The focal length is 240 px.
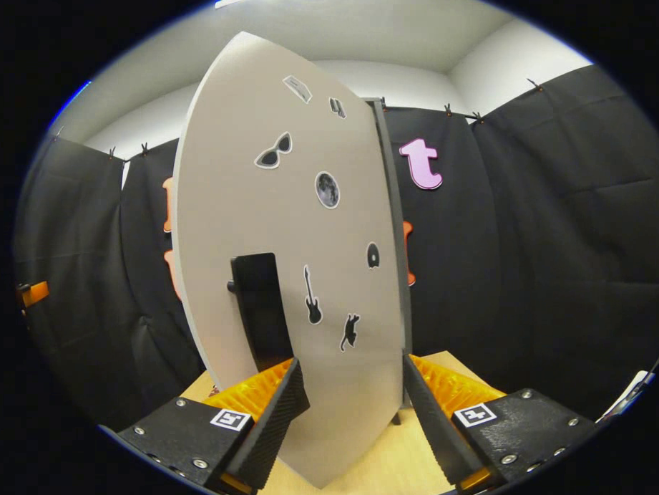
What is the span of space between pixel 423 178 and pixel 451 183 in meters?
0.14

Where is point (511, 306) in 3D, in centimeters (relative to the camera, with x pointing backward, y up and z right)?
(-80.9, -31.3, 86.5)

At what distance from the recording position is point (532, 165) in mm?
630

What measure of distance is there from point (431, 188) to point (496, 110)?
0.68 meters

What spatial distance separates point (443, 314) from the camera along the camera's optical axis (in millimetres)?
874

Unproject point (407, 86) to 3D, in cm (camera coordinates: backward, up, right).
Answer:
(-113.7, 127.0, 49.7)

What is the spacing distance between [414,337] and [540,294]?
618mm

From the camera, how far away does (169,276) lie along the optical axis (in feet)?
2.58

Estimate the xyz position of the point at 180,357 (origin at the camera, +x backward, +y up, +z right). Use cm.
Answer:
(-63.8, -45.9, -57.8)

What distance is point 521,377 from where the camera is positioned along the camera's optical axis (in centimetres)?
64.6

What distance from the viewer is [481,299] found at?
0.87 m

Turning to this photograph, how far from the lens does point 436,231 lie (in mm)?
878

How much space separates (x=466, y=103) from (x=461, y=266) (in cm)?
142.3

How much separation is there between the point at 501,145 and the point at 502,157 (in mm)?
81

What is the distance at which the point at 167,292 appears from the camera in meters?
0.74

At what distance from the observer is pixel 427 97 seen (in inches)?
44.97

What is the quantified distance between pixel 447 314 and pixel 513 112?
3.791 ft

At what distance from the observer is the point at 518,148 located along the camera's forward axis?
26.99 inches
